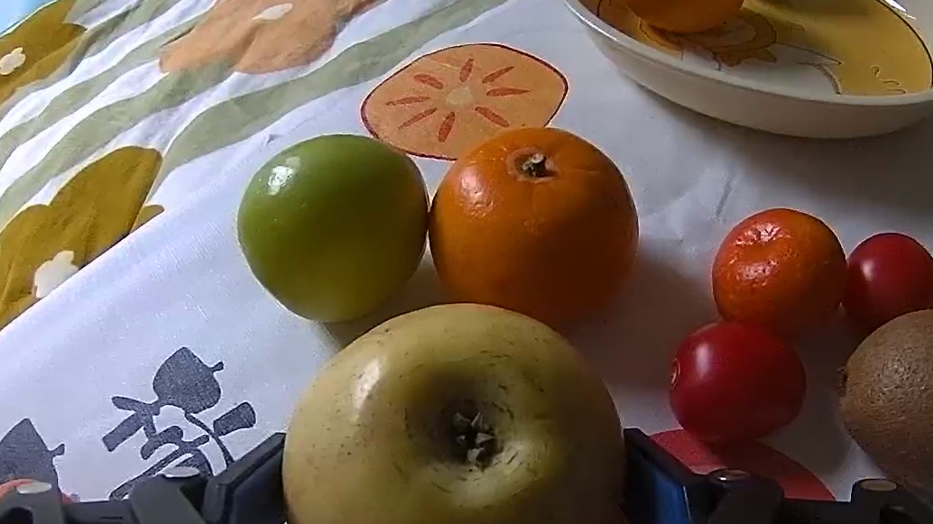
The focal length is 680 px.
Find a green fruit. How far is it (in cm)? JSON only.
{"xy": [335, 215], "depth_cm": 17.6}
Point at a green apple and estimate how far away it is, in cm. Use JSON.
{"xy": [456, 450], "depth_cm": 11.1}
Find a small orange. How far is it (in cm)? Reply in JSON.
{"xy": [531, 223], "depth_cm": 16.7}
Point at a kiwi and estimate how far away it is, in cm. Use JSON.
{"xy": [911, 406], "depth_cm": 13.0}
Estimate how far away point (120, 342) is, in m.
0.214
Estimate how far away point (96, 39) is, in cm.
81.3
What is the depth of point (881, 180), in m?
0.212
